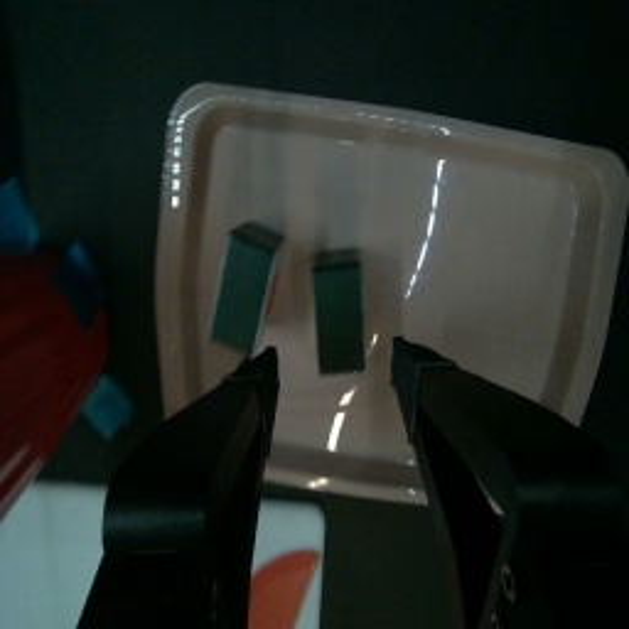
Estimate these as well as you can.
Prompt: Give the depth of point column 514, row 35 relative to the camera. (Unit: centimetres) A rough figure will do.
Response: 19 centimetres

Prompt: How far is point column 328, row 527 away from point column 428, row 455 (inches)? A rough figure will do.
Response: 6 inches

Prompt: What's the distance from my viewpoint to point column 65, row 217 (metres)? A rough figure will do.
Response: 0.23 metres

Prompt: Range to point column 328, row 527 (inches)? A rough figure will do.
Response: 10 inches

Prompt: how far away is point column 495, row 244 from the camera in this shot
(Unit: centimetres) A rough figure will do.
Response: 21 centimetres

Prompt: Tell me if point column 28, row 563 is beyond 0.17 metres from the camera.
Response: Yes

